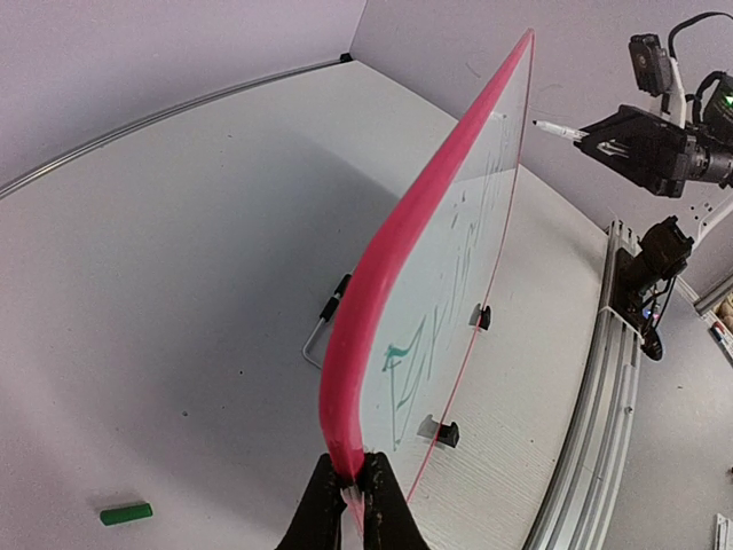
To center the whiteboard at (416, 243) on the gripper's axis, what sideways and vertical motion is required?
right by 0.4 inches; up by 2.4 inches
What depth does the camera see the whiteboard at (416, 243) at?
approx. 2.8 inches
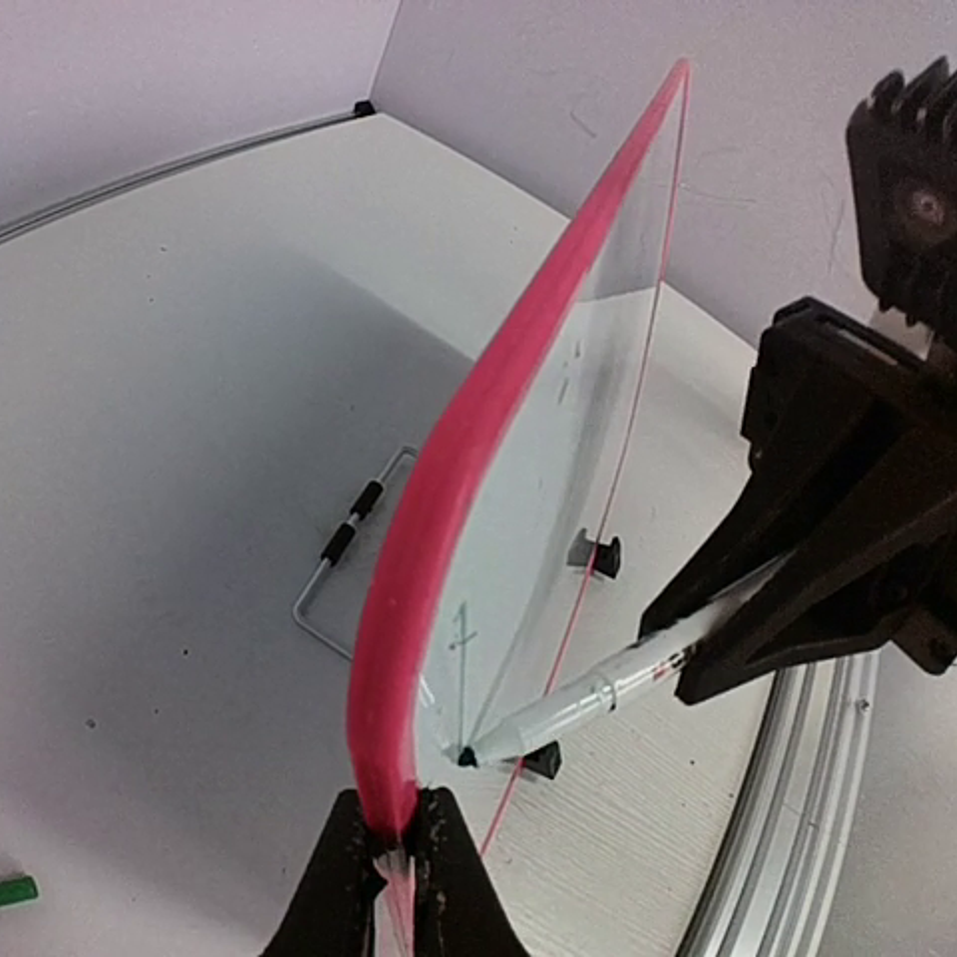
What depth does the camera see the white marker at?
approx. 5.0 inches
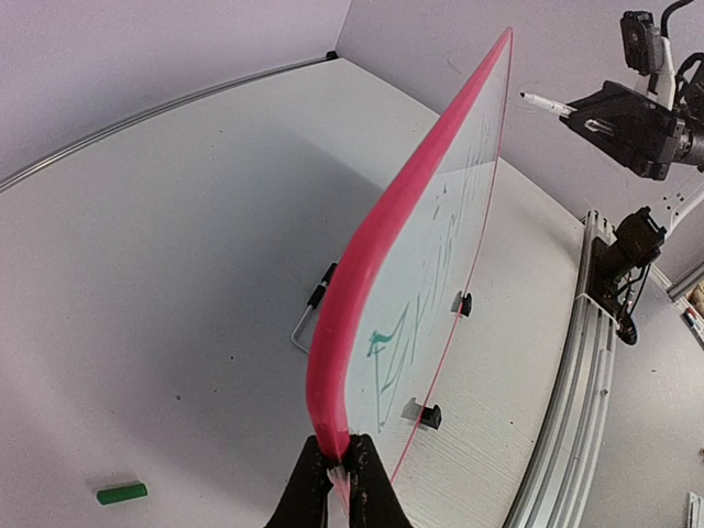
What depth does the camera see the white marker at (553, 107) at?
approx. 10.1 inches
